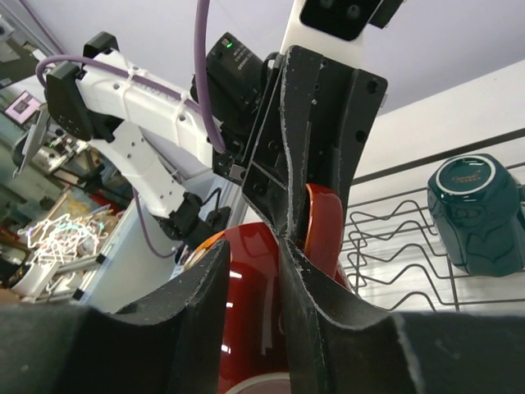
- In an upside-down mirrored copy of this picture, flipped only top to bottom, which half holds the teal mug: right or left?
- Right
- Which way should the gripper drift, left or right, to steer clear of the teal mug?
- Left
